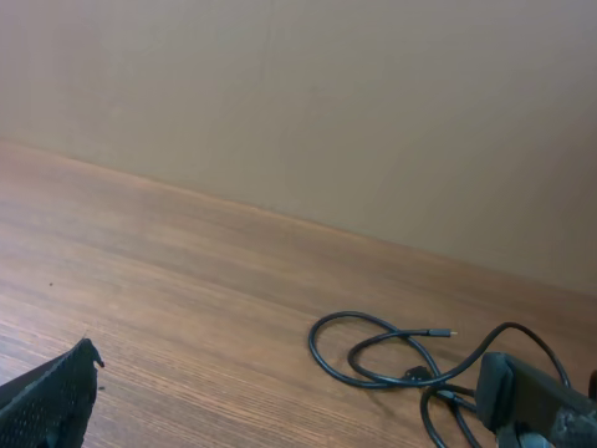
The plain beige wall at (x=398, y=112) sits 22.2 in from the camera.
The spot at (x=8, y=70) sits 26.3 in from the camera.
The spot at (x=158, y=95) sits 24.8 in from the camera.
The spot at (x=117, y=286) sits 16.0 in from the camera.
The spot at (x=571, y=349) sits 18.1 in from the camera.
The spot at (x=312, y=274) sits 19.8 in from the camera.
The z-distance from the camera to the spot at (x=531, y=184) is 22.1 in.
